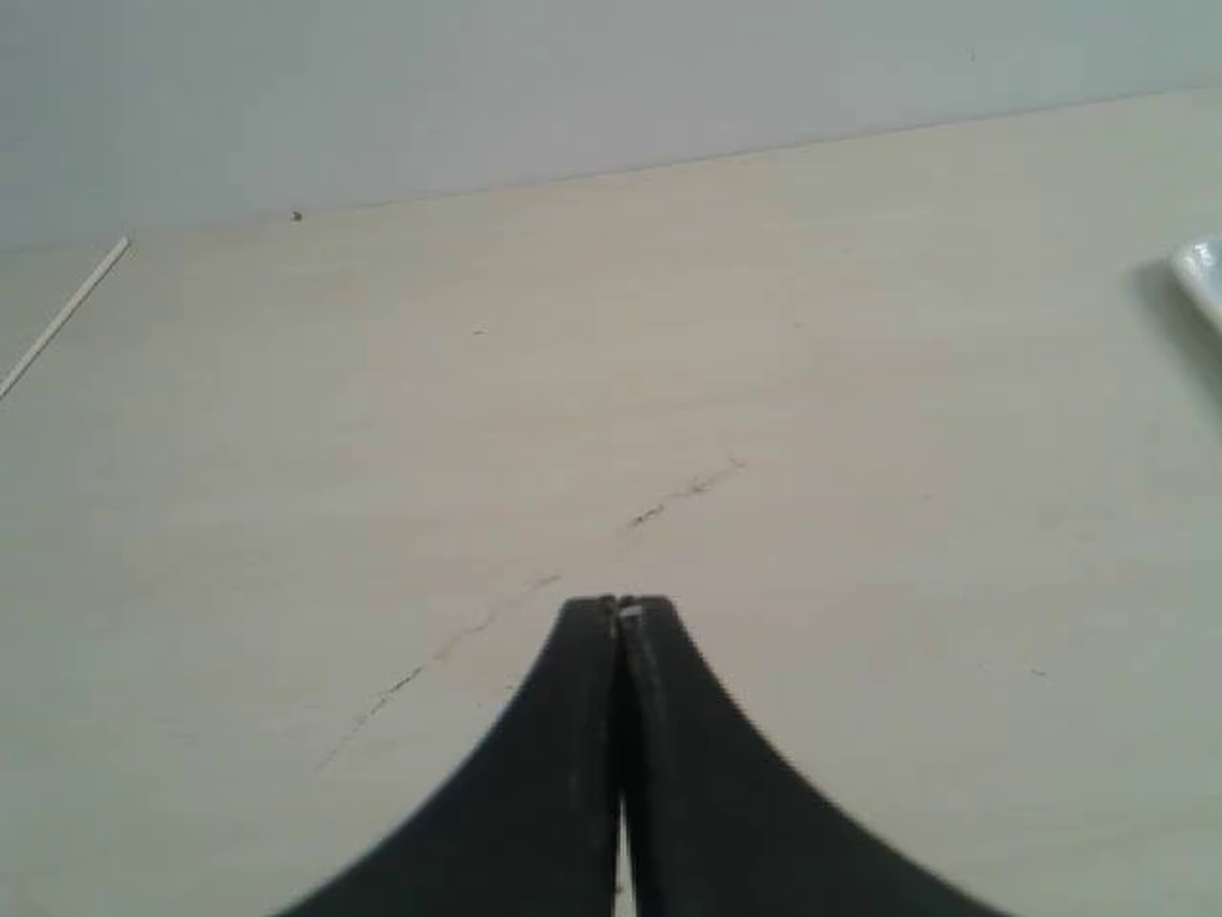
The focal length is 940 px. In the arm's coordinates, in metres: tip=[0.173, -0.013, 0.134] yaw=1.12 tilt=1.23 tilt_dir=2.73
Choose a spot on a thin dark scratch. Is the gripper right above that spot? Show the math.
Thin dark scratch: pixel (678, 495)
Spot straight below the gripper: below the image
Gap right in the image: about 0.009 m
Gap up in the image: about 0.203 m
Image right, in the arm's axes = (cos(yaw), sin(yaw)) = (cos(1.12), sin(1.12)) = (0.436, 0.900)
Image up, in the arm's axes = (-sin(yaw), cos(yaw)) = (-0.900, 0.436)
Move = gap right * image right + gap up * image up = 0.009 * (0.436, 0.900) + 0.203 * (-0.900, 0.436) = (-0.179, 0.097) m
New position = tip + move = (0.173, -0.013) + (-0.179, 0.097) = (-0.006, 0.084) m
Distance to move = sqrt((-0.179)^2 + 0.097^2) = 0.204 m
Lined up (within 0.02 m)? 0.204 >= 0.02, so no
